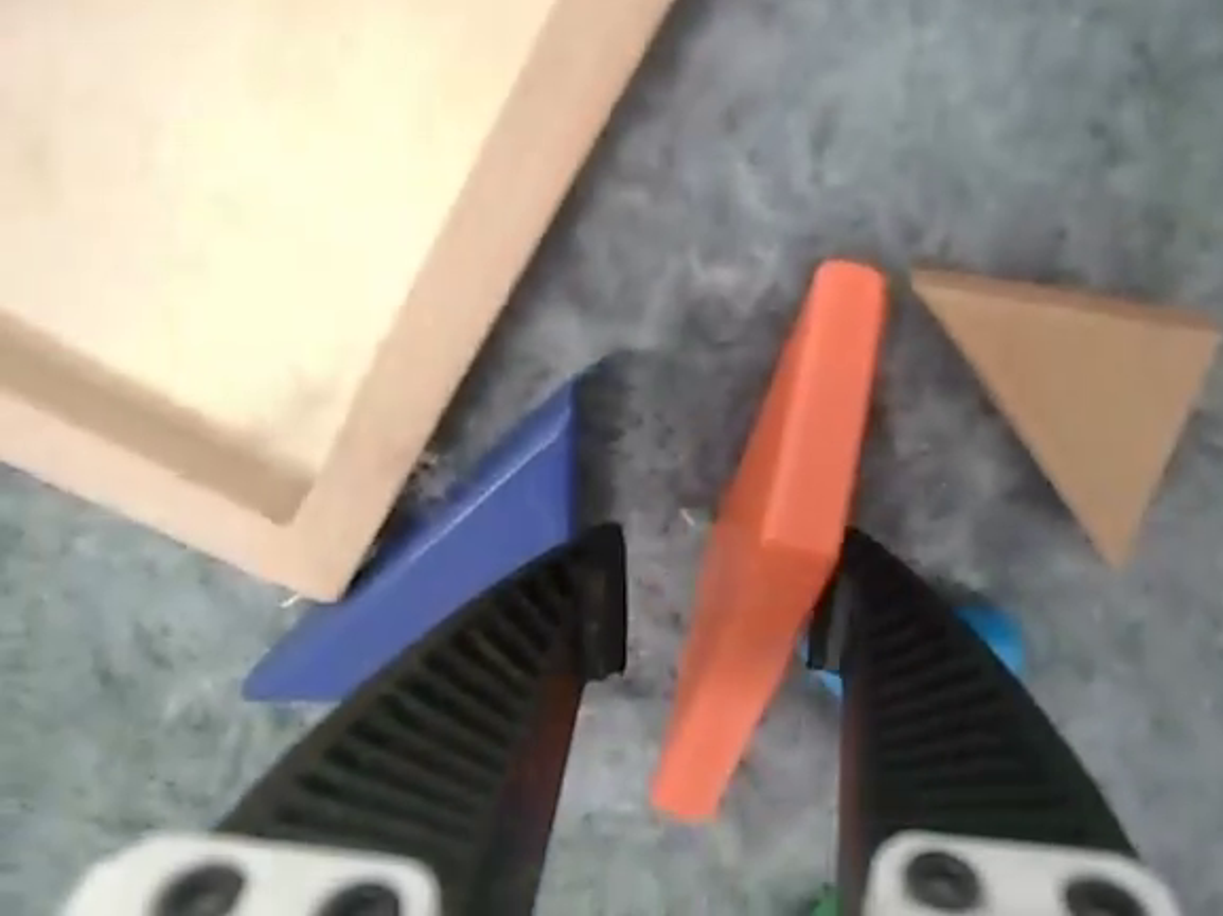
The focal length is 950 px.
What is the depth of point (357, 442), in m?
0.117
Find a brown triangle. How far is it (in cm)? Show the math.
Position in the image: (1082, 386)
Opposite edges: (1008, 423), (1171, 308)
Size in pixels = √((1171 - 1008)² + (423 - 308)²) = 199 px
True size ≈ 2.3 cm
Depth = focal length × true size / size in pixels = 950 × 2.3 / 199 = 11.0 cm
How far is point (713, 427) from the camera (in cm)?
12.5
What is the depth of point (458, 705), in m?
0.091
